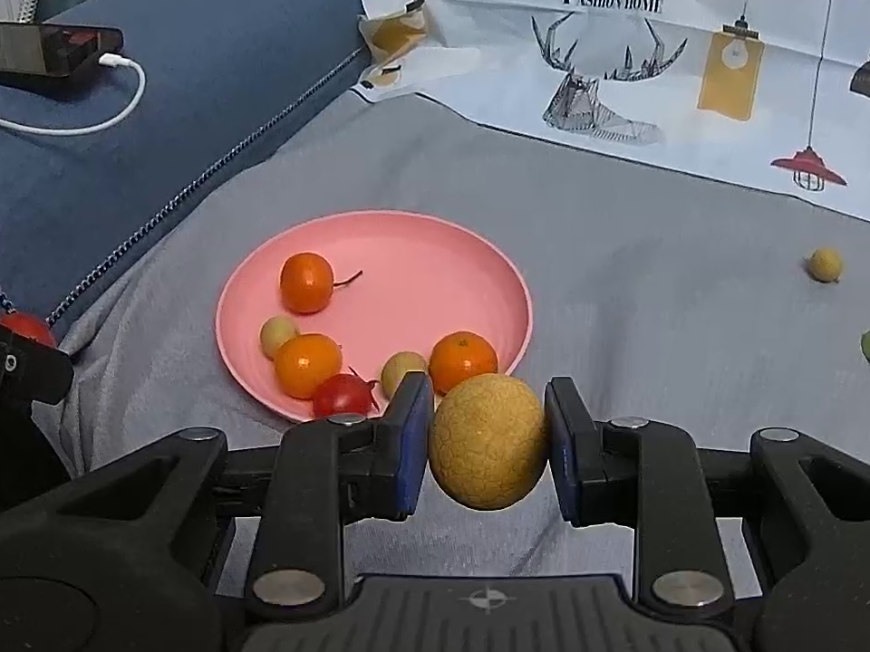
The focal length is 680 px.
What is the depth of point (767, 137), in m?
0.666
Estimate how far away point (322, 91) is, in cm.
67.8
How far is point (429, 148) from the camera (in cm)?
62.2
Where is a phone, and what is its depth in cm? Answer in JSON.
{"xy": [35, 57], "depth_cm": 37.6}
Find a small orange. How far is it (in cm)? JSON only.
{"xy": [463, 355], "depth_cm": 38.1}
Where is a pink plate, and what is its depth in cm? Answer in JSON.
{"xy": [429, 282], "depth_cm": 47.0}
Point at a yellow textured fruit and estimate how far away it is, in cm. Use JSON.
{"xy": [488, 428], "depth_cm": 12.2}
